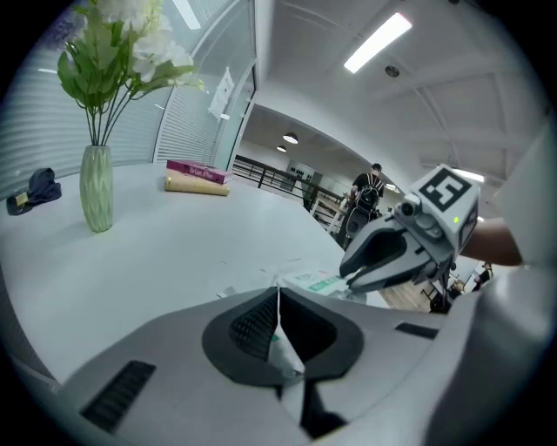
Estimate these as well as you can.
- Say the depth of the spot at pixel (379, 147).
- about 2659 mm
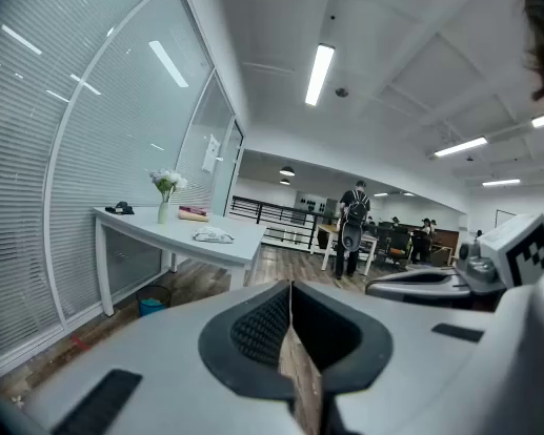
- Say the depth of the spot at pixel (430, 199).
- about 3534 mm
